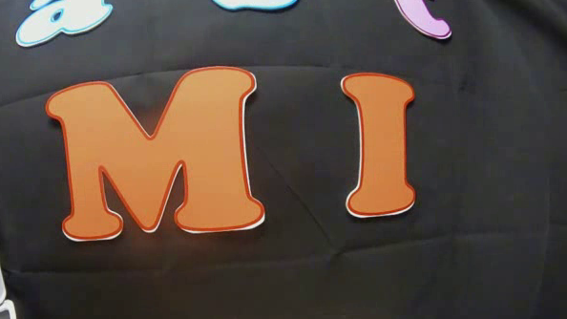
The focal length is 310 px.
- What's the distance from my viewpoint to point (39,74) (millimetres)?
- Approximately 484mm.
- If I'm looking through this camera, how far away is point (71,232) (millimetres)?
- Approximately 484mm.
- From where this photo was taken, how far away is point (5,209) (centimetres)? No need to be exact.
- Approximately 45cm.
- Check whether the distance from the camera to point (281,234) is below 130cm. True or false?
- True.
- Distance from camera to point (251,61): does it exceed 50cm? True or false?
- True.
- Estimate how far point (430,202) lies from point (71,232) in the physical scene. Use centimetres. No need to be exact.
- Approximately 80cm.
